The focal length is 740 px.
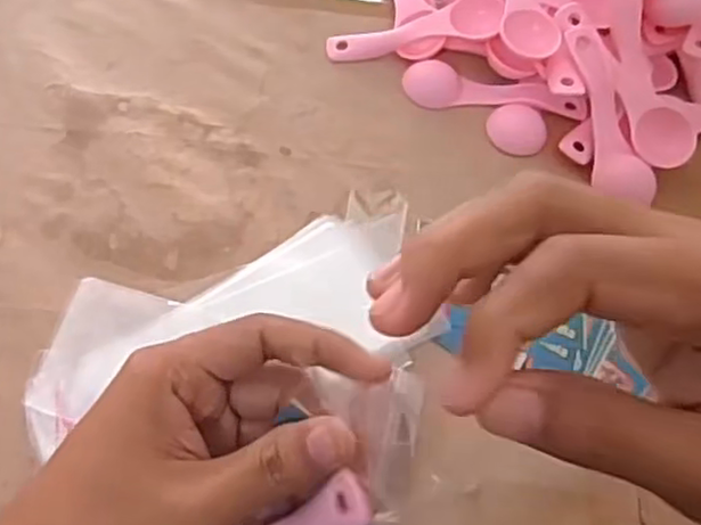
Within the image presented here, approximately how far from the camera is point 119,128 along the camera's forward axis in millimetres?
423

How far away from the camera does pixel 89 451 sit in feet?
0.834

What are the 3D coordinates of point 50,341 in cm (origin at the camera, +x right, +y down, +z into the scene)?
(-15.4, 3.9, 36.3)

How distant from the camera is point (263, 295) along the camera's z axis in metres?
0.387

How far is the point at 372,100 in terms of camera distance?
455mm

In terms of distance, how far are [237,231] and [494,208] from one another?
0.228 metres

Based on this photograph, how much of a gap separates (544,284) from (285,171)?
0.262 metres

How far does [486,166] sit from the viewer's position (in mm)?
444

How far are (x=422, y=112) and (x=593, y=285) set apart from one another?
0.288 meters

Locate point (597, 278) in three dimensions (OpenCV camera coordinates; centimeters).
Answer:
(5.8, 0.3, 18.6)

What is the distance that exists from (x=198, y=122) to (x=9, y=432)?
0.662 feet

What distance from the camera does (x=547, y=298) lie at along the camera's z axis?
0.186 m

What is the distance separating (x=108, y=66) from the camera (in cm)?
44.2

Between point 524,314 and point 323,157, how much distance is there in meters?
0.264

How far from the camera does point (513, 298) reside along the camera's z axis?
7.34 inches

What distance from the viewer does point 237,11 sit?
0.471 m

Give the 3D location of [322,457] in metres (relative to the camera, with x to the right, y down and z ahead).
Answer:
(-0.011, 0.063, 0.252)
